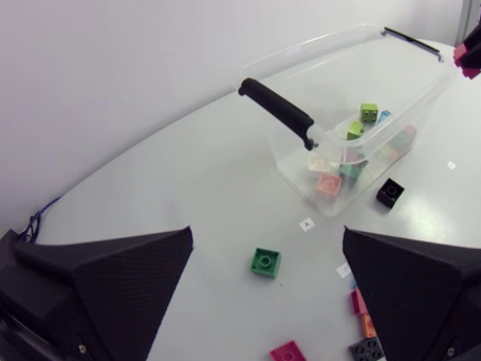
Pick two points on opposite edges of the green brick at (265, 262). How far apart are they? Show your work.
Actual size ~ 3.5 cm
Endpoints: (251, 259), (278, 266)
Size in pixels = sqrt((278 - 251)**2 + (266 - 259)**2) = 28 px
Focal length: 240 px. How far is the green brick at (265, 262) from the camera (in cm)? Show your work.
Distance from the camera = focal length * actual size / size in pixels = 240 * 3.5 / 28 = 30.0 cm
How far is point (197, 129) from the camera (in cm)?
49.5
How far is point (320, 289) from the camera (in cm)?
27.3
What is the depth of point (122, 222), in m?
0.378
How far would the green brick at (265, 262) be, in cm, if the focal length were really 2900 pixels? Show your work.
Distance from the camera = focal length * actual size / size in pixels = 2900 * 3.5 / 28 = 362.5 cm
